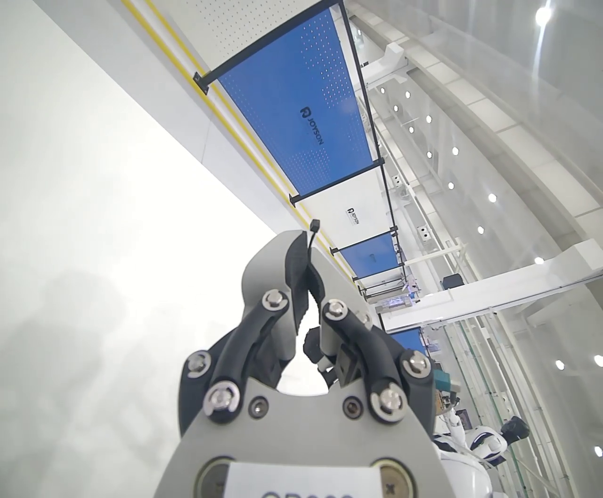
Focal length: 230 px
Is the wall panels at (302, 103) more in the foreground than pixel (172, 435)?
no

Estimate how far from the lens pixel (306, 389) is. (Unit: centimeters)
44.5 centimeters

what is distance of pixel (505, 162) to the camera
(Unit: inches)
162.0 inches

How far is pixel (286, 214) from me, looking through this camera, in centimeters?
256.3 centimeters

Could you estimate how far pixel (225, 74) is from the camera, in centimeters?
163.2 centimeters

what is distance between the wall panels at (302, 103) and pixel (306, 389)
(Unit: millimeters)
2076 millimeters

